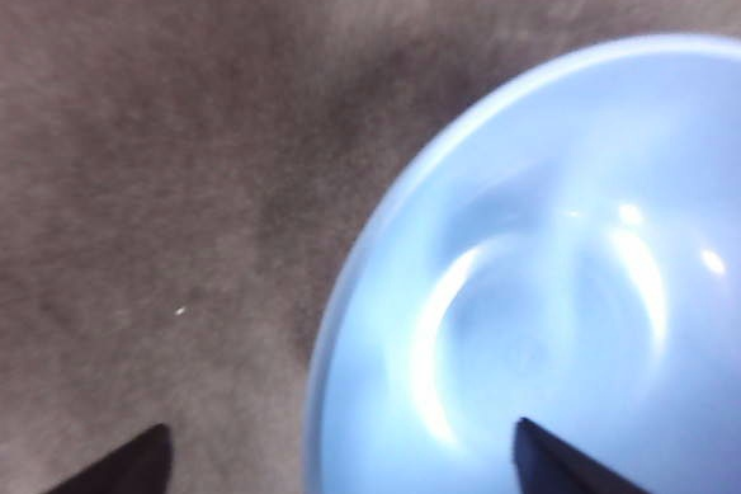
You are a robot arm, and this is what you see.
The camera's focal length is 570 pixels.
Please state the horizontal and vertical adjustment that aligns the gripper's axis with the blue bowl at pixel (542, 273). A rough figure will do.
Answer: right 48 mm, up 26 mm
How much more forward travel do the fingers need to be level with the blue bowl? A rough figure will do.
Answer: around 32 mm
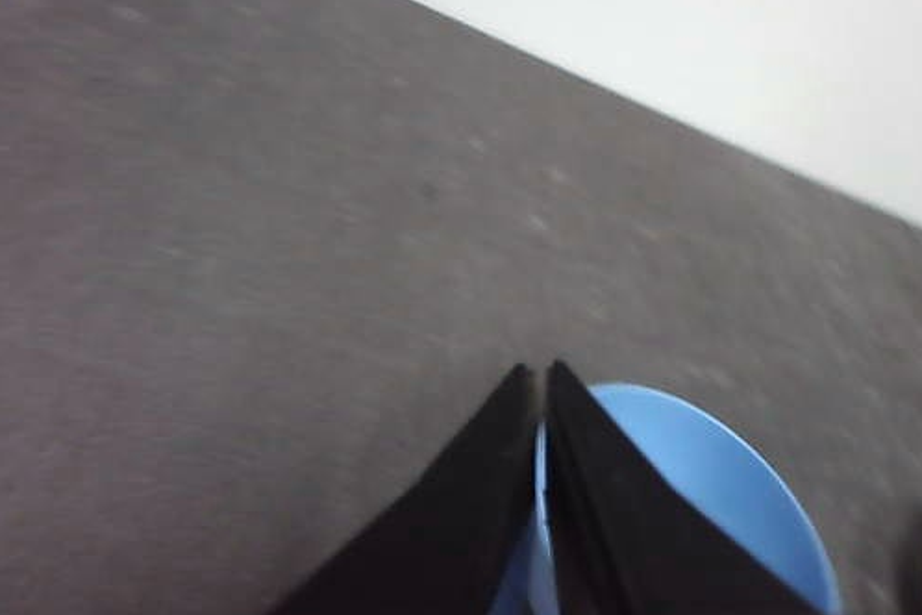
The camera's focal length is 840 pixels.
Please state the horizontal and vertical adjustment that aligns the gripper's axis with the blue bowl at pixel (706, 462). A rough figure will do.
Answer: right 73 mm, down 179 mm
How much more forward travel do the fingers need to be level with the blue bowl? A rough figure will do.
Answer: around 208 mm
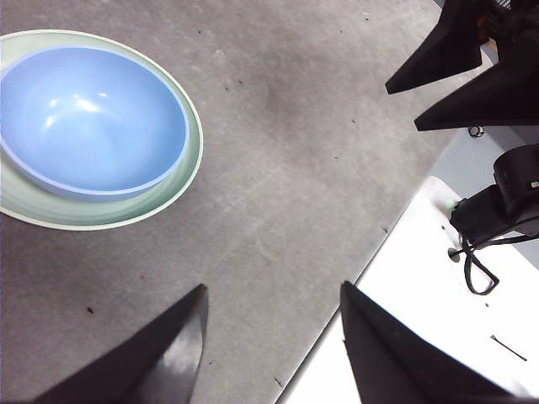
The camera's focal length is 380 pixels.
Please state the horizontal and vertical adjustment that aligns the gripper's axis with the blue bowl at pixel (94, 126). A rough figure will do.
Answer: left 164 mm, up 14 mm
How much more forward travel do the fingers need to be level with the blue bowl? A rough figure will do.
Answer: around 242 mm
